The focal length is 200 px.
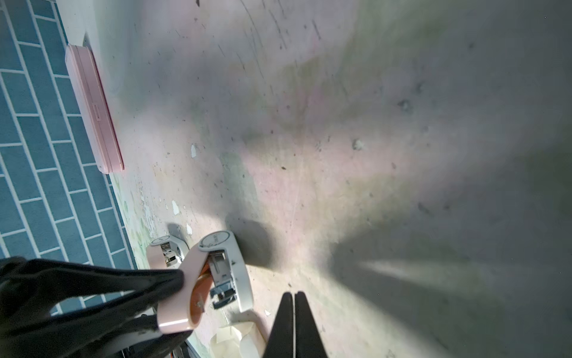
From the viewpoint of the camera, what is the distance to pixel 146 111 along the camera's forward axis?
0.759ft

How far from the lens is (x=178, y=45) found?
15.1cm

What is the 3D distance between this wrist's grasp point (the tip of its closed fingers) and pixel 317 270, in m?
0.023

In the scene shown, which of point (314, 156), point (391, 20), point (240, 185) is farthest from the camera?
point (240, 185)

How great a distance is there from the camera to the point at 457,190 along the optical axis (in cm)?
6.2

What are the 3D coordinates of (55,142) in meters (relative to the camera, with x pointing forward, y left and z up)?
(0.520, 0.608, 0.109)

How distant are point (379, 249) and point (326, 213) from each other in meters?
0.026

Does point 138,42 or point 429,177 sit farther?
point 138,42

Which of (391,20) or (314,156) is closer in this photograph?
(391,20)

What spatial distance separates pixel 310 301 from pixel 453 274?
0.075 m

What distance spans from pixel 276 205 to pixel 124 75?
28.1cm

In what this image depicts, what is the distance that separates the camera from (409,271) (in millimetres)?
76

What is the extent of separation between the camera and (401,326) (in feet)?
0.275

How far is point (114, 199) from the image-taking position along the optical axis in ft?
1.996

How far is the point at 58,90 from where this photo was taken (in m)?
0.522

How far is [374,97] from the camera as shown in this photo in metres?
0.071

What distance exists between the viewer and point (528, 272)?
0.181 ft

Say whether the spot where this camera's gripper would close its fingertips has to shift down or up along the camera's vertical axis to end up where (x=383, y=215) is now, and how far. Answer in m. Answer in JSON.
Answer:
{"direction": "up", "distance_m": 0.040}

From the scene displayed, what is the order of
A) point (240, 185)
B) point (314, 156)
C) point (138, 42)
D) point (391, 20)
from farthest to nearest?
point (138, 42) → point (240, 185) → point (314, 156) → point (391, 20)

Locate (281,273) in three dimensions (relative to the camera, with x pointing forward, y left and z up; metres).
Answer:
(0.130, 0.006, -0.052)

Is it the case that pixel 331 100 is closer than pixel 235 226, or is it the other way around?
pixel 331 100

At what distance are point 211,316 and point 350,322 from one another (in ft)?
0.696

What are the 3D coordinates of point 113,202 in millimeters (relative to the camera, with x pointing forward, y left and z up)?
(605, 534, -43)

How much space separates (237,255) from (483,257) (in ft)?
0.392

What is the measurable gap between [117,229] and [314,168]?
0.761m

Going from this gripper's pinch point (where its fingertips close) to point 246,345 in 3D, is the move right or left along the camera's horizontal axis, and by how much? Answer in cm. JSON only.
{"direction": "left", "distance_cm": 3.3}

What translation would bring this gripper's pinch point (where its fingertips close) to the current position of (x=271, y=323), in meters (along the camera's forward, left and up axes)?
(0.059, 0.014, -0.047)
